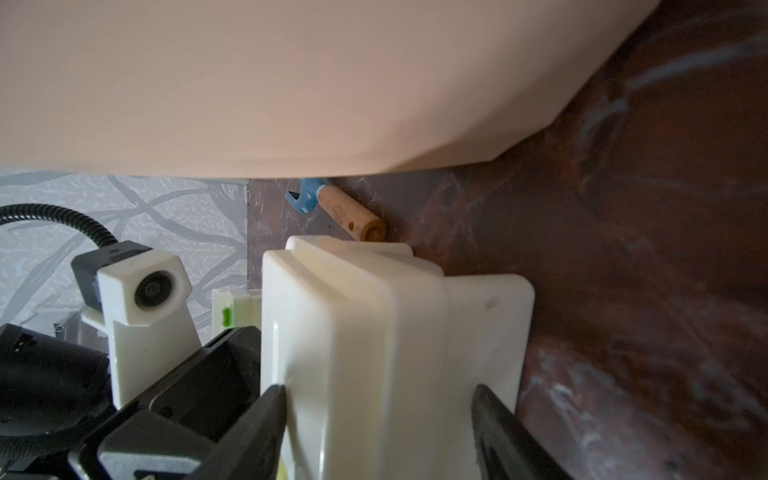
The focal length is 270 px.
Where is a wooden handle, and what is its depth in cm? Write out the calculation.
Pixel: (364, 225)
Edge pixels: (342, 227), (359, 204)
Size in the image = sqrt((359 - 342)^2 + (227 - 204)^2) = 29 px
Actual size: about 2.1 cm
Distance = focal length * actual size / size in the image = 270 * 2.1 / 29 = 19.6 cm
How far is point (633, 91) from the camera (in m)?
0.086
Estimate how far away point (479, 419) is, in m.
0.087
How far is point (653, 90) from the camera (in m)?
0.083
